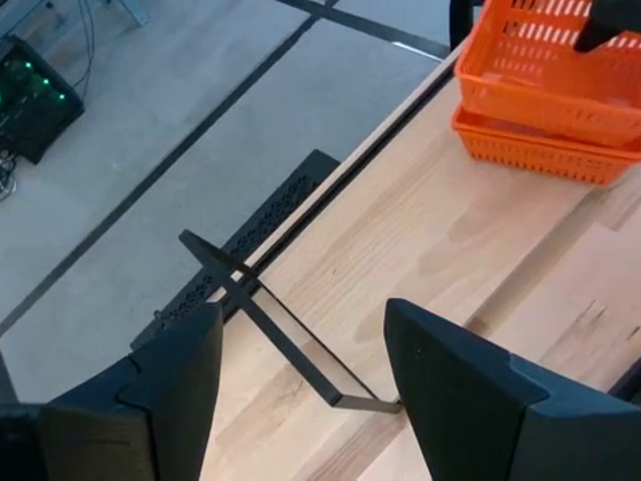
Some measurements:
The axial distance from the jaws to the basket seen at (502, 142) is 13 inches.
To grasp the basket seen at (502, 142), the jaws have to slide right.
